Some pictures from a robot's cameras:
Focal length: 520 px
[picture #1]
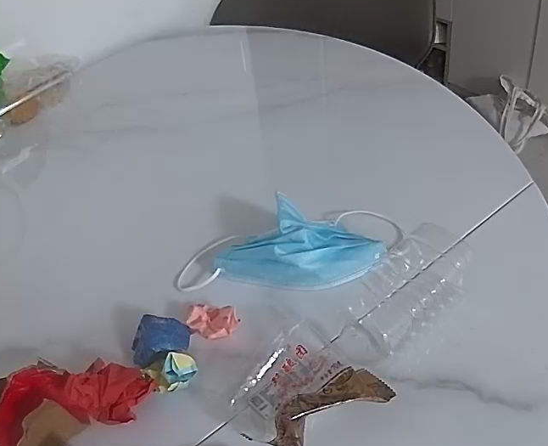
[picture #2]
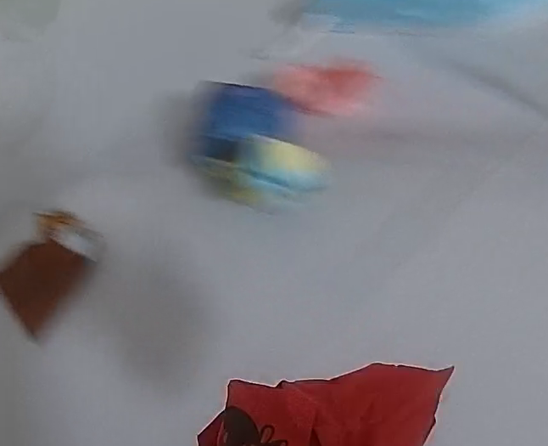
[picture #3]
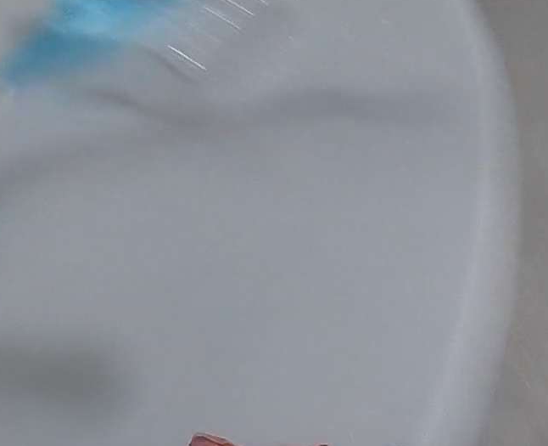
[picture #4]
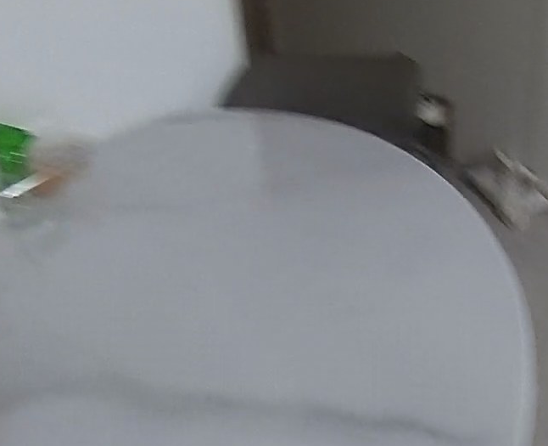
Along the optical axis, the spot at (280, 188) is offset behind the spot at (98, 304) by 17.9 centimetres.
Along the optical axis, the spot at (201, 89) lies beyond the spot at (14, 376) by 67.7 centimetres.
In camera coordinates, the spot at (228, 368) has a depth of 51.5 centimetres.
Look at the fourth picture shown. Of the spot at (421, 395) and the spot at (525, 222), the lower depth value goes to the spot at (421, 395).
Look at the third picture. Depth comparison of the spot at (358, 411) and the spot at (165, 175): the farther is the spot at (165, 175).
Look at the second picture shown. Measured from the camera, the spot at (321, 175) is 23.8 centimetres away.
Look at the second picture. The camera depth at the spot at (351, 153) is 23.9 centimetres.
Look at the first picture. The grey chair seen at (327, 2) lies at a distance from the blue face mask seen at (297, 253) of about 73.2 centimetres.
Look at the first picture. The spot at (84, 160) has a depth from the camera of 68.4 centimetres.
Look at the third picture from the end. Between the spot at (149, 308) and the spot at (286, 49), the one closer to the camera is the spot at (149, 308).
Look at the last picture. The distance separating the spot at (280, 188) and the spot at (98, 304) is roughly 33.1 centimetres.
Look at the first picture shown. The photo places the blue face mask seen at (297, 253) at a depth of 43.9 centimetres.
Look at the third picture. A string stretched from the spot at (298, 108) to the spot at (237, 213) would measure 7.3 centimetres.
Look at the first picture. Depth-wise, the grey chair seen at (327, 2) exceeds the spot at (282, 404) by 64.8 centimetres.
